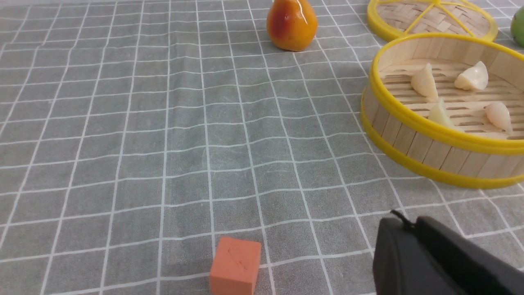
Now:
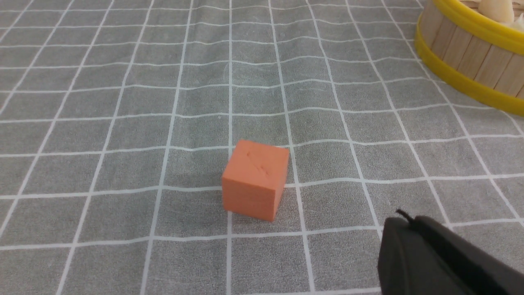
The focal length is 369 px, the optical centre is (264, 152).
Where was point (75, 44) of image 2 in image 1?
[68, 136]
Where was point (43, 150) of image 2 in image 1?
[55, 250]
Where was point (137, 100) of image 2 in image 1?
[130, 193]
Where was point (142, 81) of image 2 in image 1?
[133, 173]
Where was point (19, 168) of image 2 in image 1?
[37, 270]
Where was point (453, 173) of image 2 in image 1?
hidden
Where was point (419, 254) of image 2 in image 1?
on the gripper
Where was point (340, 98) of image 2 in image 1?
[301, 177]
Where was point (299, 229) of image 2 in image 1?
out of view
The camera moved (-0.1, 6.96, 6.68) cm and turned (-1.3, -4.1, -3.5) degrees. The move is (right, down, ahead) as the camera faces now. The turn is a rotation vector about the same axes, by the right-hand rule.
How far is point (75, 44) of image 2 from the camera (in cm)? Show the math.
Same point in image 1: (68, 136)
Lens distortion: small
Without the rotation = (68, 136) rotated by (1.3, 4.1, 3.5) degrees = (102, 118)
Parallax in y = 118 - 44 = 74 px
Pixels from centre = 118 - 152 = -34 px
Depth = (focal length * move down - pixels from centre * move ahead) / parallax = (369 * 6.96 - (-34) * 6.68) / 74 = (2568.24 - (-227.12)) / 74 = 2795.36 / 74 = 37.8 cm
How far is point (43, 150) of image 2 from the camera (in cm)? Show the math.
Same point in image 1: (55, 250)
Lens distortion: small
Without the rotation = (55, 250) rotated by (1.3, 4.1, 3.5) degrees = (85, 226)
Parallax in y = 226 - 150 = 76 px
Pixels from centre = 226 - 152 = 74 px
Depth = (focal length * move down - pixels from centre * move ahead) / parallax = (369 * 6.96 - 74 * 6.68) / 76 = (2568.24 - 494.32) / 76 = 2073.92 / 76 = 27.3 cm
